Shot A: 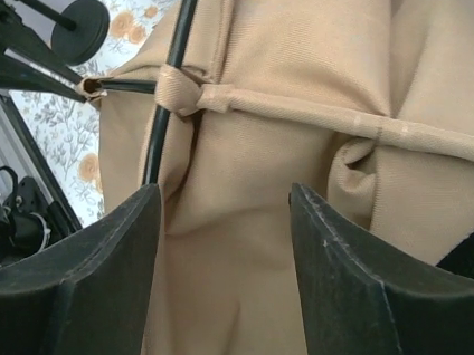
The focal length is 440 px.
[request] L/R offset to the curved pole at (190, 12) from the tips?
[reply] Left: 1.4 cm.
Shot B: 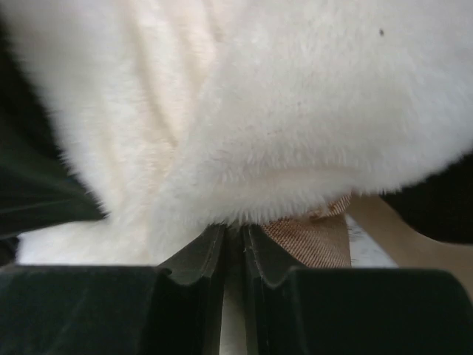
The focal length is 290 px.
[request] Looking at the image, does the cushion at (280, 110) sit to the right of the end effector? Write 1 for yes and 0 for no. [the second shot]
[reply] 1
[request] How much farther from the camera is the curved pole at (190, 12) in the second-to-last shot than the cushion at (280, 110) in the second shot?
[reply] 4.9 cm.
